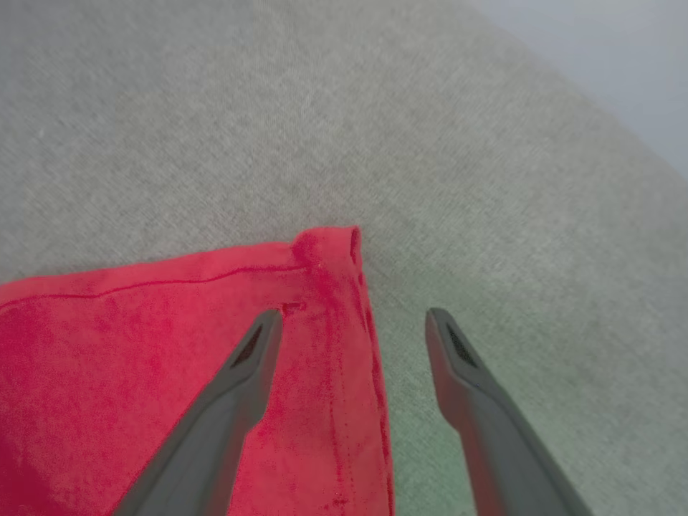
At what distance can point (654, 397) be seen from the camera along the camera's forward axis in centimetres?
15.9

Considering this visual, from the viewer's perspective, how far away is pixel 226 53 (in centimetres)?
16.9

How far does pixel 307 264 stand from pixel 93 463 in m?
0.104

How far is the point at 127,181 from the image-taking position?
5.94 inches

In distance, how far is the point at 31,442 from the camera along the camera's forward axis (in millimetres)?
121

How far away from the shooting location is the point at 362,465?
0.132 metres

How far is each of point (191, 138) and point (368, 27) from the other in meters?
0.110

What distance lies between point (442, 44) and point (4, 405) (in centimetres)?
25.3

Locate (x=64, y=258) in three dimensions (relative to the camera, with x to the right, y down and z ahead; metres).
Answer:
(-0.115, 0.000, 0.143)

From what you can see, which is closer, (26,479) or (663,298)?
(26,479)

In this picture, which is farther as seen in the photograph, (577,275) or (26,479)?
(577,275)

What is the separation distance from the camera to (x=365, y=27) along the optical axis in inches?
7.28

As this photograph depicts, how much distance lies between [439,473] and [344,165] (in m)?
0.136

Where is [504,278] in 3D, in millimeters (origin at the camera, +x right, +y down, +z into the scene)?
(73, 9, 161)

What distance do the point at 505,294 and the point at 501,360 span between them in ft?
0.095

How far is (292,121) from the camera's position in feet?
0.540

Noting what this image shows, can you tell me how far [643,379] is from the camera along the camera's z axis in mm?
160

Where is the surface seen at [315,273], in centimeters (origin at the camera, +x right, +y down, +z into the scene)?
(-1.1, 0.6, 13.6)

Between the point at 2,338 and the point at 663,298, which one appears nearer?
the point at 2,338

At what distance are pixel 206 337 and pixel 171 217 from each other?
0.179 ft

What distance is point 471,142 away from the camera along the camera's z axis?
0.575 feet
